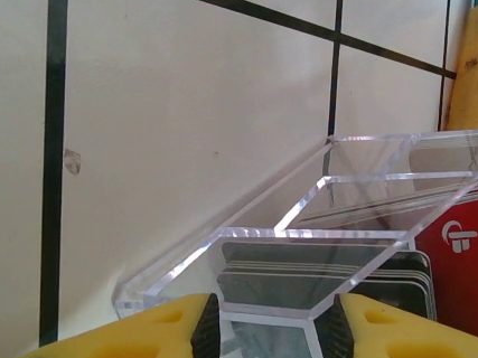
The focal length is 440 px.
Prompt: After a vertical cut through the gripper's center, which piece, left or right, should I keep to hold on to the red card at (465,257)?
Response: Right.

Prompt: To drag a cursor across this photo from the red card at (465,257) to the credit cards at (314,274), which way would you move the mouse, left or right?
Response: Left.

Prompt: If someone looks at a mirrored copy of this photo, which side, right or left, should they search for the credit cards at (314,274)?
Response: Left.

